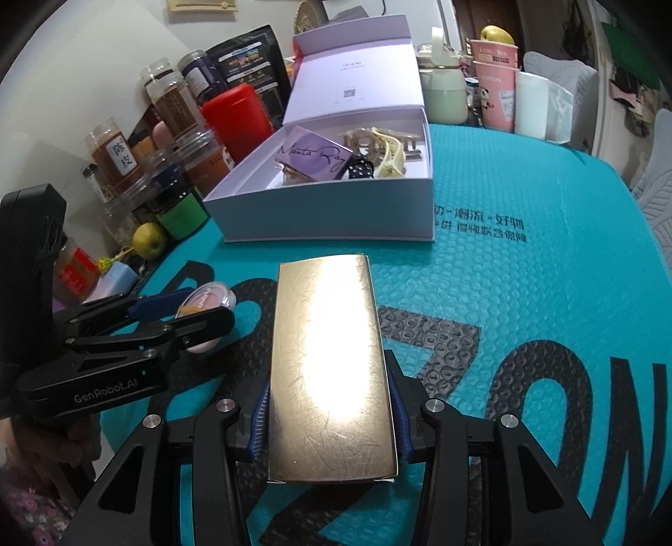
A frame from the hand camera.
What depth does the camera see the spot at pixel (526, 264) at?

0.16 m

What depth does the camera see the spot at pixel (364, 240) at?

0.22 m

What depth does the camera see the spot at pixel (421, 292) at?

0.17 m

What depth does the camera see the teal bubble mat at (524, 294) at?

0.15 m

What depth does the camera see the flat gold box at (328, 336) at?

0.10 m

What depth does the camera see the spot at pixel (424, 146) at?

0.31 m

